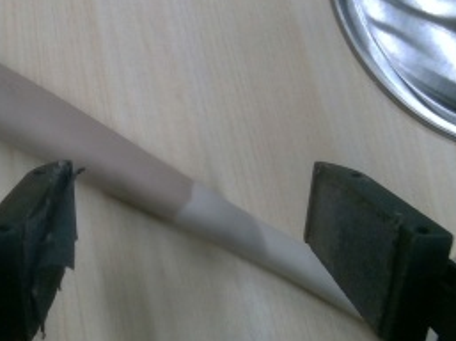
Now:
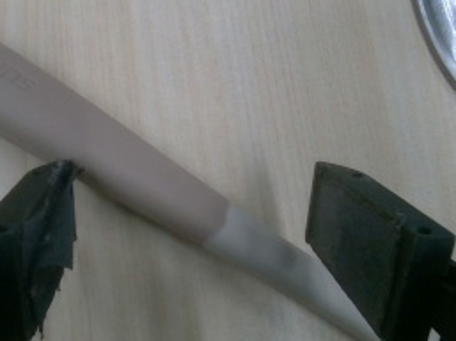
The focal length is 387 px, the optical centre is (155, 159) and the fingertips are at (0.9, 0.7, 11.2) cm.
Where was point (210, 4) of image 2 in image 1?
[166, 18]
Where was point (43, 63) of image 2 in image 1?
[23, 72]
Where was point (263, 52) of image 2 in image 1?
[214, 56]
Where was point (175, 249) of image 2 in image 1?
[148, 225]
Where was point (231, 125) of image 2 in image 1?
[191, 118]
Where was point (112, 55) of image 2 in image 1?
[84, 64]
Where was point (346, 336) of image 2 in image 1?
[302, 291]
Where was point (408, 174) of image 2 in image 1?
[343, 152]
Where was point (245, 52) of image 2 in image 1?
[199, 57]
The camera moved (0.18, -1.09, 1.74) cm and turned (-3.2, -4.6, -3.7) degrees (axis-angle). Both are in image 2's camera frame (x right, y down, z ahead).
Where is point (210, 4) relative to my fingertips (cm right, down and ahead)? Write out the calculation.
Match in image 1: (166, 18)
Lens distortion: small
Corrected for the turn = (166, 18) rotated by (3.2, 4.6, 3.7) degrees = (208, -6)
Shift in y = -6 − 4 = -10 px
Pixels from centre = -6 − 159 = -165 px
Depth = (focal length × move down − pixels from centre × move ahead) ÷ shift = (387 × (-1.09) − (-165) × 1.74) ÷ (-10) = (-421.83 − (-287.1)) ÷ (-10) = -134.73 ÷ (-10) = 13.5 cm
Right of the camera = (x − centre x) × depth ÷ focal length = (210 − 155) × 13.5 ÷ 387 = 1.9 cm
Down from the camera = (y − centre y) × depth ÷ focal length = (4 − 159) × 13.5 ÷ 387 = -5.4 cm
Offset = (right, down, depth) − fingertips = (1.9, -5.4, 13.5) − (0.9, 0.7, 11.2) = (1.0, -6.1, 2.3) cm
If I closed now, would that point be between the fingertips? no
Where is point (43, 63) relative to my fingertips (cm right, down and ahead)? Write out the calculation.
Match in image 1: (23, 72)
Lens distortion: small
Corrected for the turn = (23, 72) rotated by (3.2, 4.6, 3.7) degrees = (62, 44)
Shift in x = 62 − 43 = 19 px
Pixels from centre = 62 − 155 = -93 px
Depth = (focal length × move right − pixels from centre × move ahead) ÷ shift = (387 × 0.18 − (-93) × 1.74) ÷ 19 = (69.66 − (-161.82)) ÷ 19 = 231.48 ÷ 19 = 12.2 cm
Right of the camera = (x − centre x) × depth ÷ focal length = (43 − 155) × 12.2 ÷ 387 = -3.5 cm
Down from the camera = (y − centre y) × depth ÷ focal length = (63 − 159) × 12.2 ÷ 387 = -3.0 cm
Offset = (right, down, depth) − fingertips = (-3.5, -3.0, 12.2) − (0.9, 0.7, 11.2) = (-4.4, -3.7, 1.0) cm
If I closed now, would that point be between the fingertips? no
